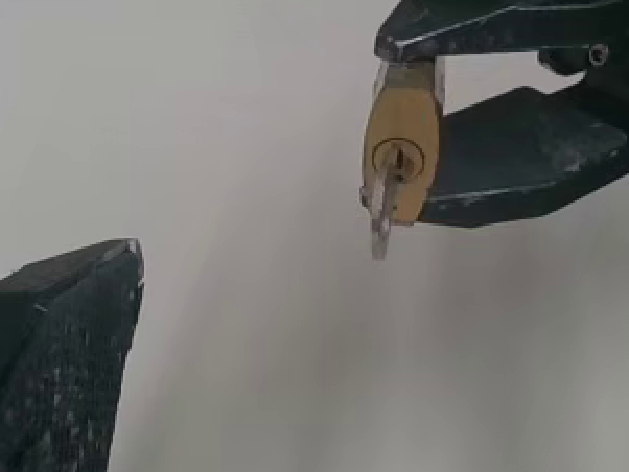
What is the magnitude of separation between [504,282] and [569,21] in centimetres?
19.3

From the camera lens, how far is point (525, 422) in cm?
25.8

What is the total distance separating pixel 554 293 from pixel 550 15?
20.5cm

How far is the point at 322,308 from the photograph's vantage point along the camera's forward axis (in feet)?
0.895

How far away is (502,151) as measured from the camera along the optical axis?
146 mm

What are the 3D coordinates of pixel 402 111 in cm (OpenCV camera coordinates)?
(1.2, -1.7, 11.4)

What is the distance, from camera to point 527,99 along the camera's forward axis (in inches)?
6.33

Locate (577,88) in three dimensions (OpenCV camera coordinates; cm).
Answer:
(5.5, -3.0, 16.6)

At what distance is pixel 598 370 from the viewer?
0.929 ft

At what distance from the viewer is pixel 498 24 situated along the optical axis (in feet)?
0.382

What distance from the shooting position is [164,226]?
11.22 inches

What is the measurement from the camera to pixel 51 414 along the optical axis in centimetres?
7.5

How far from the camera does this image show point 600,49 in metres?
0.163

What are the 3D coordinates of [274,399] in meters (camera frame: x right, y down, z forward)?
(-0.011, 0.047, 0.241)

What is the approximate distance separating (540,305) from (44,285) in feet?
0.810
